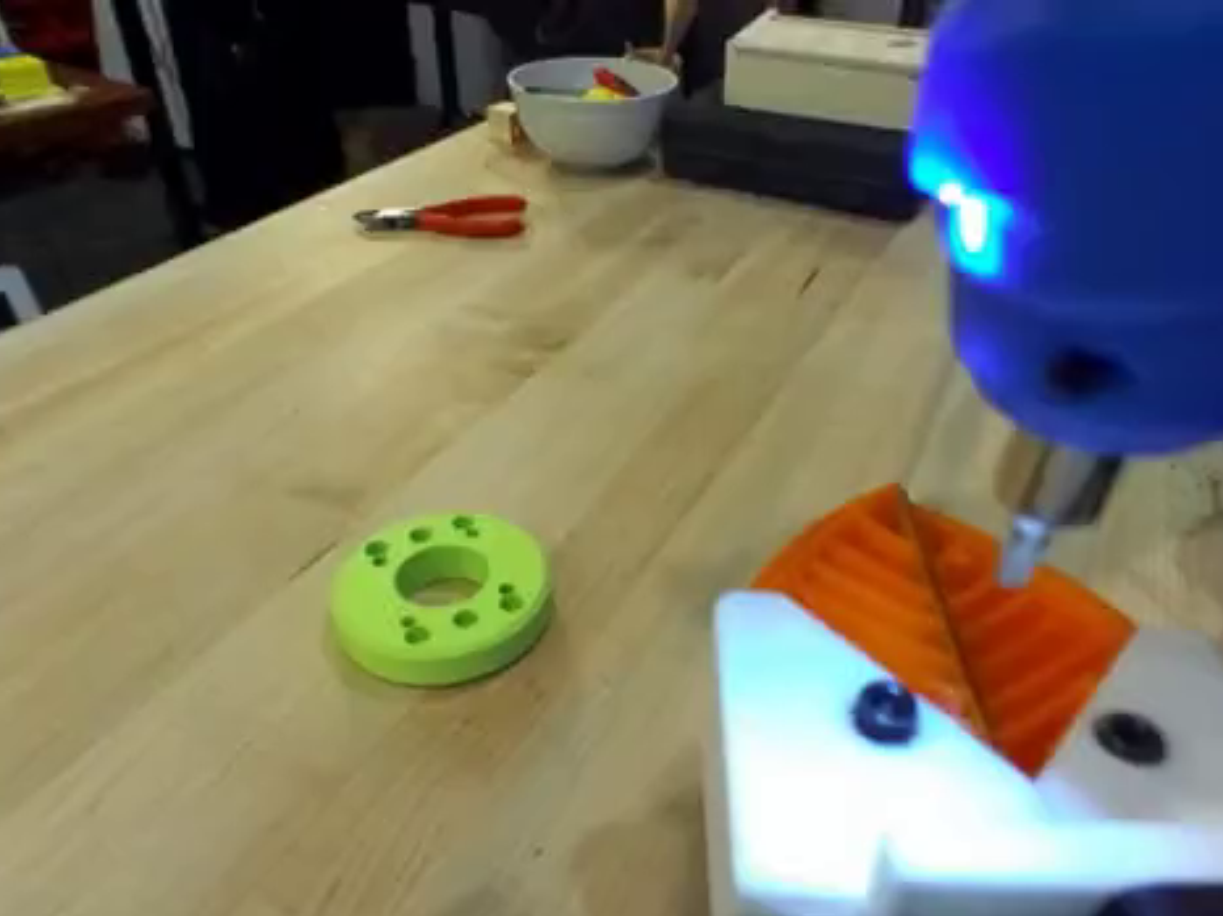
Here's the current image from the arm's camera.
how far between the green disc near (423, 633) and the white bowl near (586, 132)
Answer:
About 0.571 m
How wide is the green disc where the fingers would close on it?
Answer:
About 0.087 m
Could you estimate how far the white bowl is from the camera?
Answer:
About 0.816 m
